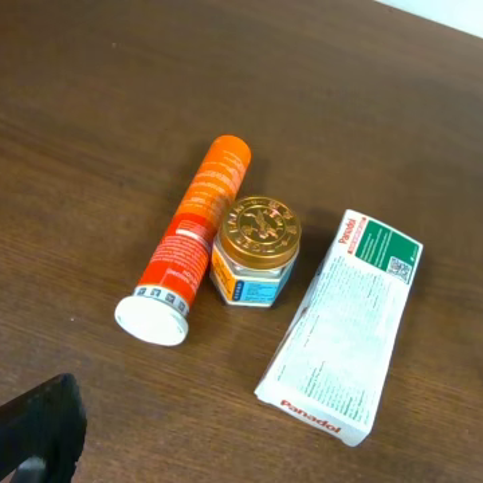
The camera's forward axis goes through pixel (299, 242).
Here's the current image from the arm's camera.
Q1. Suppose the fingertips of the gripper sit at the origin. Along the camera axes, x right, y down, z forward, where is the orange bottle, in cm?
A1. [-6.5, -0.3, 10.2]

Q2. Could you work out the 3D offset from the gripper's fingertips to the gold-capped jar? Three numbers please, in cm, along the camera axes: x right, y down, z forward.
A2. [-1.9, -3.1, 10.8]

